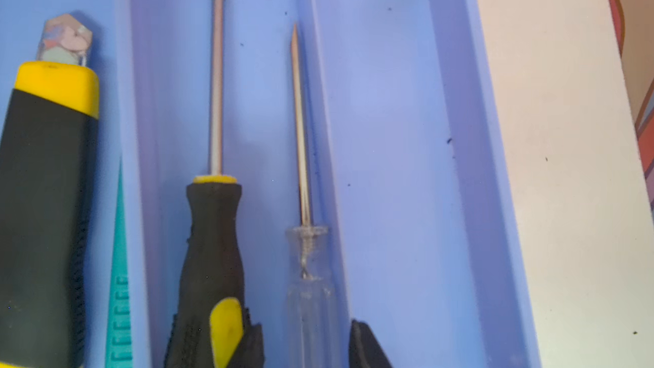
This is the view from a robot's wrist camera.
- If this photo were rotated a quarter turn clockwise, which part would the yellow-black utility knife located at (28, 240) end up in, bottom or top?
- Top.
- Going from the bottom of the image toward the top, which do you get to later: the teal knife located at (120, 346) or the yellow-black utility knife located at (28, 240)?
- The yellow-black utility knife.
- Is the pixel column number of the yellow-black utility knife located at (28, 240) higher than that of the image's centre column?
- No.
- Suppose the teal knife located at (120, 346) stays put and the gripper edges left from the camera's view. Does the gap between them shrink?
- Yes.
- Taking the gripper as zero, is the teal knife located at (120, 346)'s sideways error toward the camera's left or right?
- Left.
